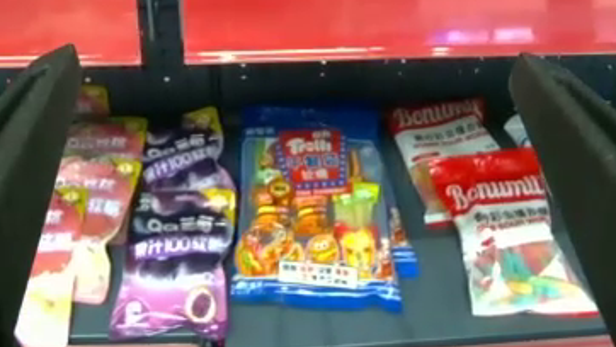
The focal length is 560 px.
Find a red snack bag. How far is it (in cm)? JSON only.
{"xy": [490, 186], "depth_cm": 55.7}
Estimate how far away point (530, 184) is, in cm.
55.8
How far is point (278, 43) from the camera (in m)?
0.216
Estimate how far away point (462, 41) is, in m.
0.219
